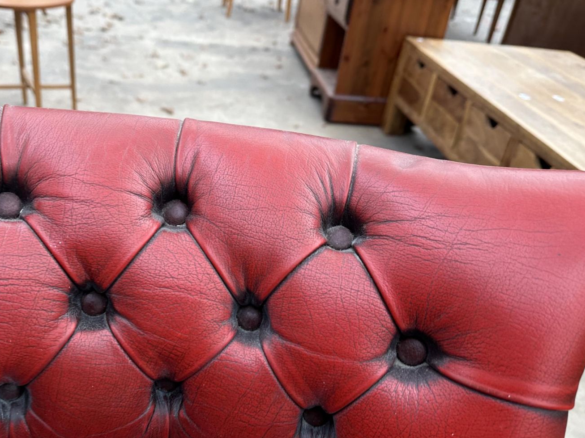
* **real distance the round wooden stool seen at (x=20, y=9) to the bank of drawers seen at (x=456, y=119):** 6.2 ft
